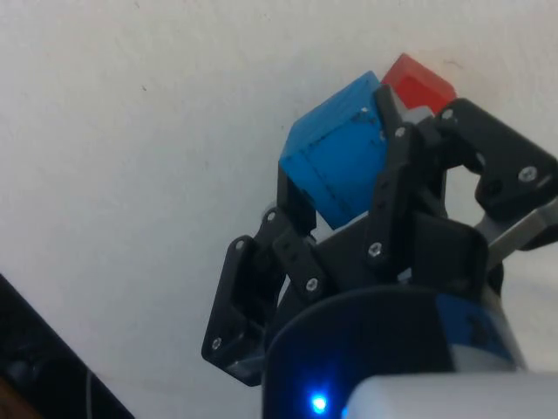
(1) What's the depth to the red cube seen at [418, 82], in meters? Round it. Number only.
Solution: 0.38
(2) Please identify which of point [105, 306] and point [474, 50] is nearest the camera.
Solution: point [474, 50]
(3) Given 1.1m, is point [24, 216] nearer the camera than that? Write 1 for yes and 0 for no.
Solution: 1
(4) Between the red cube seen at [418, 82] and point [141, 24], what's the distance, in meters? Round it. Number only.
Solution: 0.23
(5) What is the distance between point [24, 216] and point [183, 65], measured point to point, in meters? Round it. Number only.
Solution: 0.25
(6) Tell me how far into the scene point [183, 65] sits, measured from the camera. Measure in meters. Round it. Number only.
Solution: 0.45
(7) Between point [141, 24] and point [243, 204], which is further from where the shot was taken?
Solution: point [243, 204]
